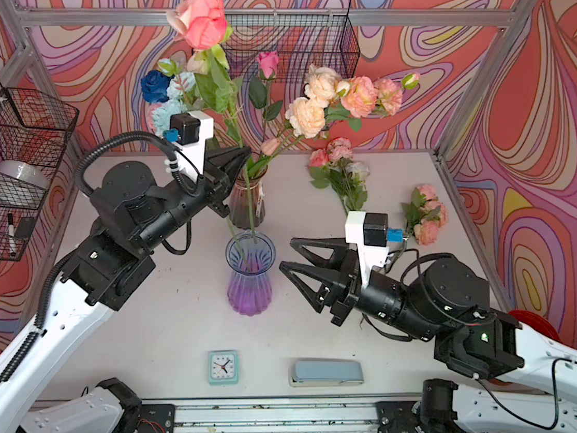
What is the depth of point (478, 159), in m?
1.11
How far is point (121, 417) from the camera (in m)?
0.63
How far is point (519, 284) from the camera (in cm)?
93.9
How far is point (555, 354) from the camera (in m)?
0.45
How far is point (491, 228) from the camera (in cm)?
103.6
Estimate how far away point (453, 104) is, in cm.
115.8
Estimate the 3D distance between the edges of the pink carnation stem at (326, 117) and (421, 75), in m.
0.19
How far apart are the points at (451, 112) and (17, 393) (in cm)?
126.9
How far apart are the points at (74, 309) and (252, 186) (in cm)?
57.2
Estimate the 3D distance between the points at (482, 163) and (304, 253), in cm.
82.8
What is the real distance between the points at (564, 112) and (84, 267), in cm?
96.5
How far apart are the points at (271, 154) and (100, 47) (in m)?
0.55
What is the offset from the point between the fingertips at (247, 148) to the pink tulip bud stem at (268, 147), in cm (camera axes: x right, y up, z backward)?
4.7, 3.1, -26.7
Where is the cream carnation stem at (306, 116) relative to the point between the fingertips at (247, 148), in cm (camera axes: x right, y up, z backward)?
11.1, 7.7, -15.0
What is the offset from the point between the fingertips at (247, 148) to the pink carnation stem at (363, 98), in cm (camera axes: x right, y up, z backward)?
21.7, 10.9, -14.0
